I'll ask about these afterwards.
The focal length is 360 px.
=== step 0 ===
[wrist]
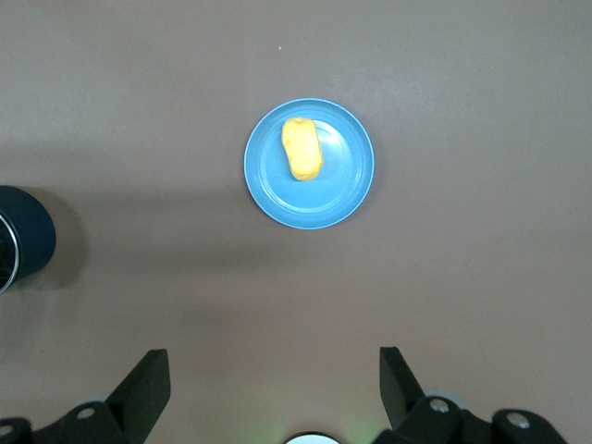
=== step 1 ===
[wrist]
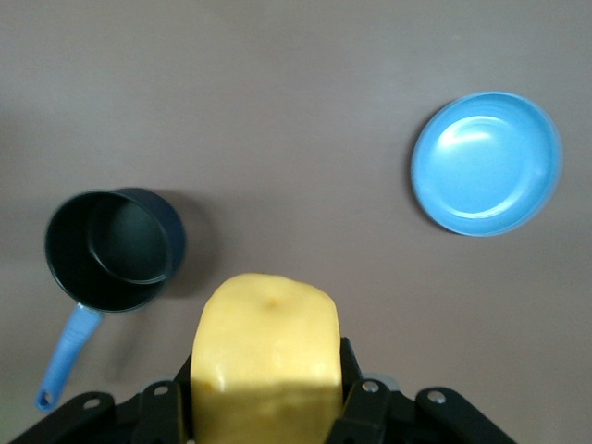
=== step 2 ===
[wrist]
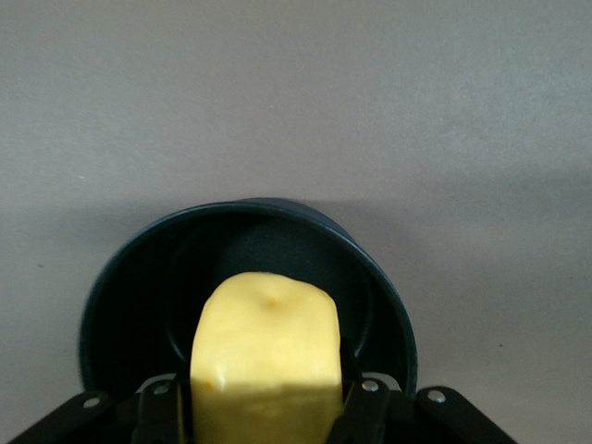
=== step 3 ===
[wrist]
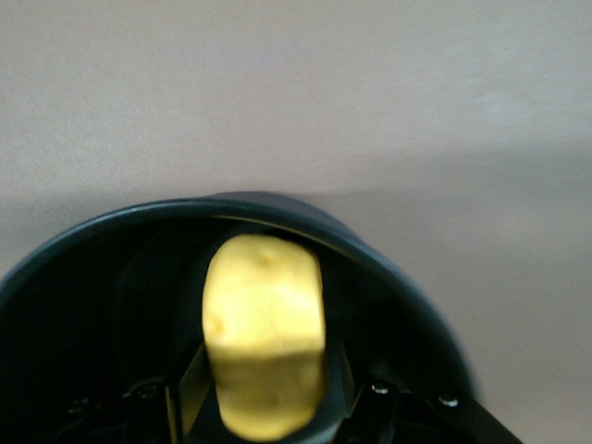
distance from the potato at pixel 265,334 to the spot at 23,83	17.2 cm
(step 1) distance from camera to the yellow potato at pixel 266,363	11.1 cm
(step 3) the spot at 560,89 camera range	17.3 cm
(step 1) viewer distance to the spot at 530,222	52.5 cm
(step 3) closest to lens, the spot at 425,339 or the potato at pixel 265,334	the potato at pixel 265,334
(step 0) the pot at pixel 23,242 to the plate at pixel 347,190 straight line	49.4 cm
